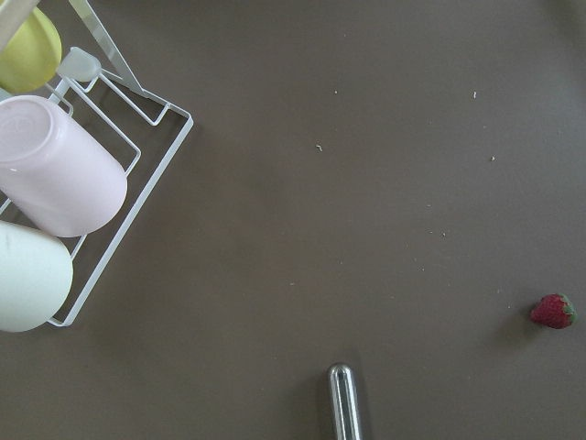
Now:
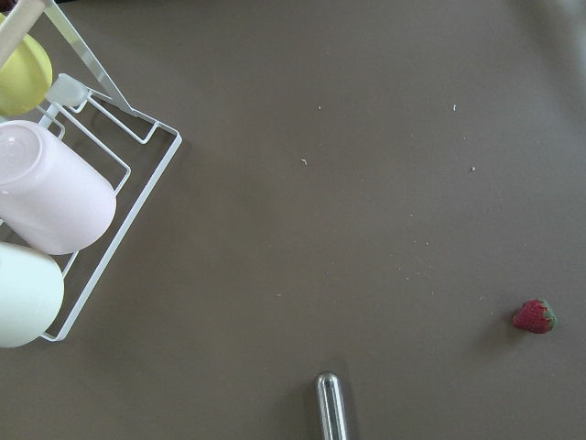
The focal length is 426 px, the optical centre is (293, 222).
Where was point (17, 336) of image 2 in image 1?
[24, 321]
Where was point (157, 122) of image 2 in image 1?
[168, 103]
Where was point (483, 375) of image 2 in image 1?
[500, 370]
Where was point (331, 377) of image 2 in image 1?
[345, 368]
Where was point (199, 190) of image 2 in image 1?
[210, 174]
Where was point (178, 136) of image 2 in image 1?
[189, 118]
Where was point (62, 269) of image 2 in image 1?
[70, 253]
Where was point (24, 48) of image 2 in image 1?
[33, 19]
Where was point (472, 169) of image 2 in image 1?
[492, 158]
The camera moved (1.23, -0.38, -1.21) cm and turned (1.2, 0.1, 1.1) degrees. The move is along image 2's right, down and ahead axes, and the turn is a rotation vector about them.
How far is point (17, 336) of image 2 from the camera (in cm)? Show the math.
Same point in image 1: (24, 321)
Lens distortion: small
Corrected for the turn = (24, 321) rotated by (-1.2, -0.1, -1.1) degrees = (24, 336)
Disparity in x = 24 - 17 = 7 px, too small to triangulate
Depth by eye ≈ 30.1 cm
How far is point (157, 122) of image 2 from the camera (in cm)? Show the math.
Same point in image 1: (168, 103)
Lens distortion: small
Corrected for the turn = (168, 103) rotated by (-1.2, -0.1, -1.1) degrees = (166, 115)
Disparity in x = 166 - 157 = 9 px, too small to triangulate
Depth by eye ≈ 43.2 cm
